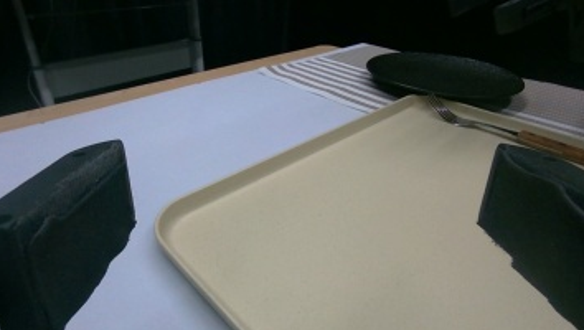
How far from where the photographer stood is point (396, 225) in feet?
0.859

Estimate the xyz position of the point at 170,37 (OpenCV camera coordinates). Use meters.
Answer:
(-0.586, -0.617, 1.712)

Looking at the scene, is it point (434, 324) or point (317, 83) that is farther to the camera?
point (317, 83)

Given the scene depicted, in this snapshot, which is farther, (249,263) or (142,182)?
(142,182)

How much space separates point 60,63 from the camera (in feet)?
4.898

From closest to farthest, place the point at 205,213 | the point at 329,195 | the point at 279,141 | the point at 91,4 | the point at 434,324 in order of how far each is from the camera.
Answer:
the point at 434,324 < the point at 205,213 < the point at 329,195 < the point at 279,141 < the point at 91,4

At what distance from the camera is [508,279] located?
222mm

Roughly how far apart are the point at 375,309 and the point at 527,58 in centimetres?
66.9

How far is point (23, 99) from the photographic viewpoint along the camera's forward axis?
1.459 metres

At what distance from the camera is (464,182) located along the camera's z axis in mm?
316

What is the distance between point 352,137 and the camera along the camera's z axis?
0.377 metres

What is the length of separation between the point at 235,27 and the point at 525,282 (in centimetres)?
175.1

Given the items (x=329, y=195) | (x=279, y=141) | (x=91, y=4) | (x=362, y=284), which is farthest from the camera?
(x=91, y=4)

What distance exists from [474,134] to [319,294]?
28.6 centimetres

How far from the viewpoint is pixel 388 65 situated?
559 millimetres

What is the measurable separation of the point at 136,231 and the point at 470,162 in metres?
0.300

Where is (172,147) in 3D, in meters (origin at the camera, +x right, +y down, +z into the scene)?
(-0.119, -0.017, 0.351)

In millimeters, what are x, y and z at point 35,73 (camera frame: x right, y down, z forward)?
(-1044, -373, 1416)

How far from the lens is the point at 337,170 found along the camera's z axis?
322 mm

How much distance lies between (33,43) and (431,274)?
167.5cm

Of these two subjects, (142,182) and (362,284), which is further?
(142,182)

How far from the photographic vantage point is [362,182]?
12.16 inches

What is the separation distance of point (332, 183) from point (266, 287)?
0.120 m
